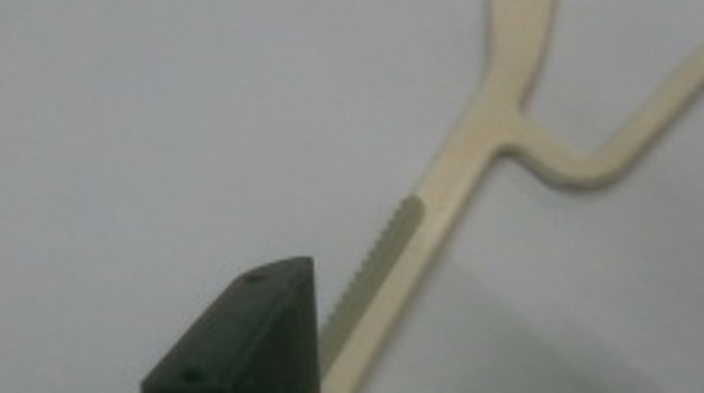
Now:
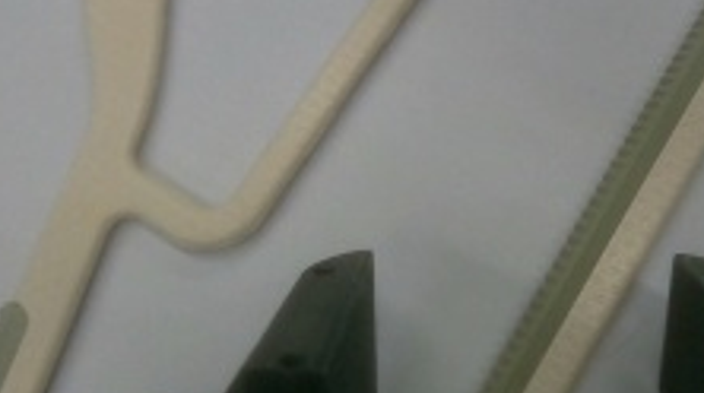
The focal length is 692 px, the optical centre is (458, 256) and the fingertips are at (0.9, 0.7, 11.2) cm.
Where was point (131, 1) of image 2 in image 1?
out of view
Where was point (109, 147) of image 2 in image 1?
[500, 95]
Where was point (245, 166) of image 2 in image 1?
[608, 129]
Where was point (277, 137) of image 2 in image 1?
[637, 111]
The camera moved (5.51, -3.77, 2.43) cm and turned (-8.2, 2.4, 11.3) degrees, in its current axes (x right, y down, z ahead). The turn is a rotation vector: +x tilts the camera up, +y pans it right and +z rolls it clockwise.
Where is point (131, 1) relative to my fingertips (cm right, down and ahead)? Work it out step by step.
Same point in image 1: out of view, so can't triangulate
Depth ≈ 12.5 cm
Right of the camera = (x - centre x) × depth / focal length = (131 - 458) × 12.5 / 692 = -5.9 cm
Down from the camera = (y - centre y) × depth / focal length = (1 - 256) × 12.5 / 692 = -4.6 cm
From the fingertips = (right, down, depth) - fingertips = (-5.9, -4.6, 12.5) - (0.9, 0.7, 11.2) = (-6.8, -5.3, 1.3) cm
Between the fingers? no
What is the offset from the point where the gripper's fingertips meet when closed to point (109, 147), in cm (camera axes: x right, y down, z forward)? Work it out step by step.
Same point in image 1: (500, 95)
Lens distortion: small
Without the rotation = (500, 95) rotated by (8.2, -2.4, -11.3) degrees = (429, -16)
Parallax in x = 429 - 109 = 320 px
Pixels from centre = 429 - 458 = -29 px
Depth = (focal length × move right - pixels from centre × move ahead) / parallax = (692 × 5.51 - (-29) × 2.43) / 320 = (3812.92 - (-70.47)) / 320 = 3883.39 / 320 = 12.1 cm
Right of the camera = (x - centre x) × depth / focal length = (109 - 458) × 12.1 / 692 = -6.1 cm
Down from the camera = (y - centre y) × depth / focal length = (147 - 256) × 12.1 / 692 = -1.9 cm
From the fingertips = (right, down, depth) - fingertips = (-6.1, -1.9, 12.1) - (0.9, 0.7, 11.2) = (-7.0, -2.6, 0.9) cm
Between the fingers? no
